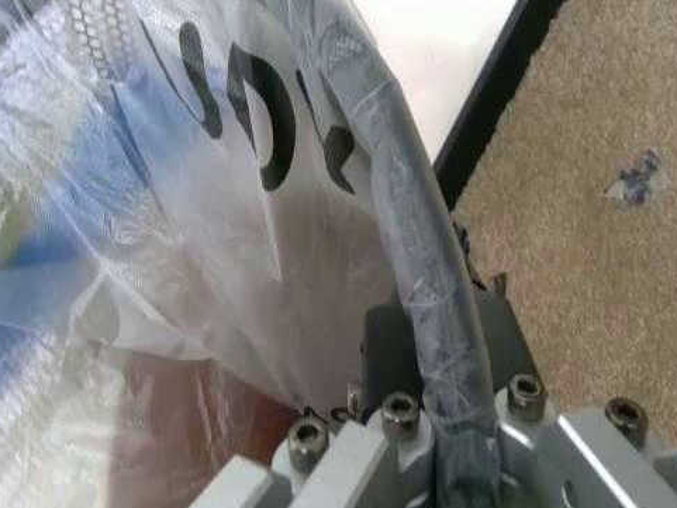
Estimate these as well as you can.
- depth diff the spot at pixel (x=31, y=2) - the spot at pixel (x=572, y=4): -31.0 centimetres
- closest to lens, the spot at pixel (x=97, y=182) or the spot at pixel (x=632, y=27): the spot at pixel (x=97, y=182)
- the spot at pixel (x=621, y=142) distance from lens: 37.9 centimetres
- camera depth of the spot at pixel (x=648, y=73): 37.3 centimetres
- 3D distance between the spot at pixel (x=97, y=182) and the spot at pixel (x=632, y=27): 43.5 centimetres
